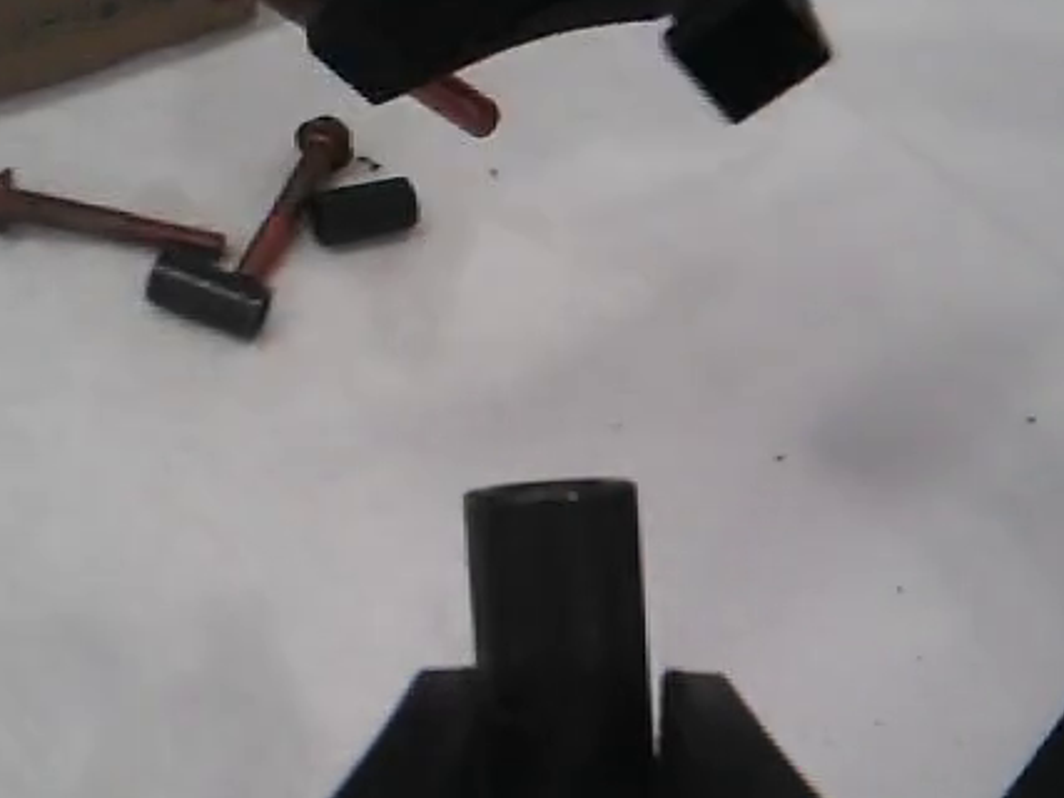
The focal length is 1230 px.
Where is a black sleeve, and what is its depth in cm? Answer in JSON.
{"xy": [561, 637], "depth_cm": 11.6}
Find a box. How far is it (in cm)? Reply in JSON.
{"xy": [11, 11], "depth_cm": 40.3}
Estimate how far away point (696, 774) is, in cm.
9.5
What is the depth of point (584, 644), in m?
0.116
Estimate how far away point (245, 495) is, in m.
0.376
